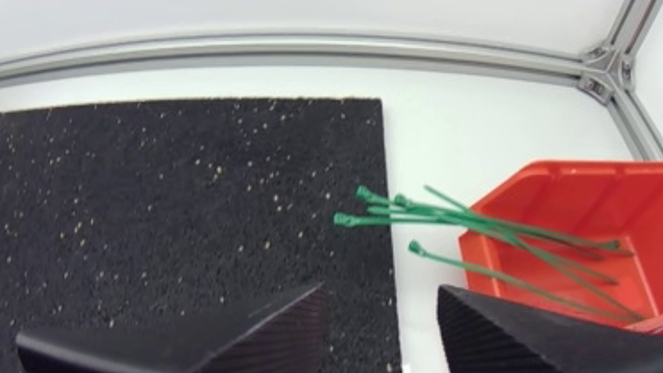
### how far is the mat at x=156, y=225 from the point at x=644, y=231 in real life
roughly 50 cm

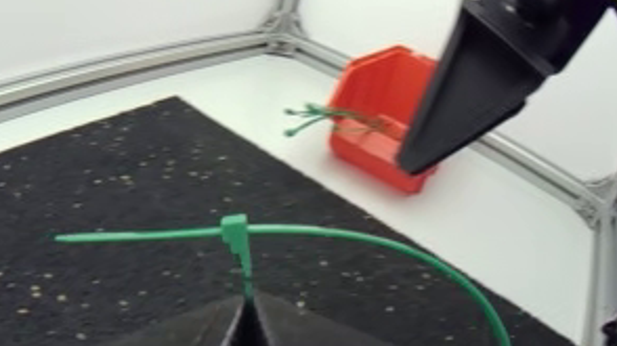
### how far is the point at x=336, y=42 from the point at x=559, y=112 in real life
roughly 43 cm

